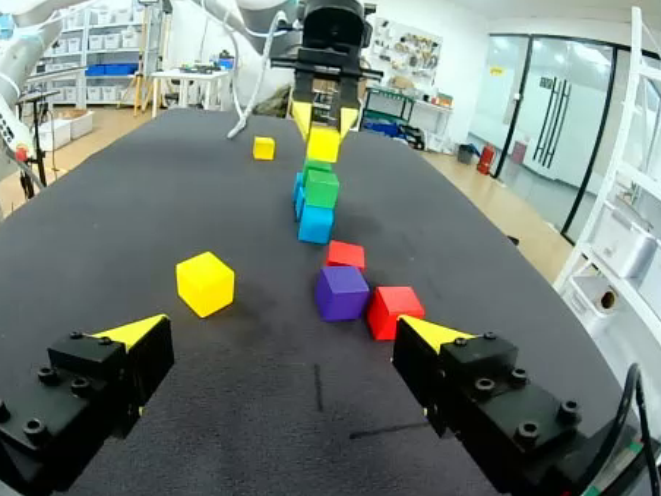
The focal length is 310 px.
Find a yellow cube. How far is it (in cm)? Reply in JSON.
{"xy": [205, 280], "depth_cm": 19.7}
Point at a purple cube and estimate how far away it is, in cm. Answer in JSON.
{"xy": [341, 294], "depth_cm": 21.0}
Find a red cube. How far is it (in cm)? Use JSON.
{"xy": [394, 302], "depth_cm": 20.7}
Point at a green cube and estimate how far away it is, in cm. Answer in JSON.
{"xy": [322, 186], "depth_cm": 30.7}
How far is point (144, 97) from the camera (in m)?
3.978
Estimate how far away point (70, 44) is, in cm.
358.6
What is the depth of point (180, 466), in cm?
10.8
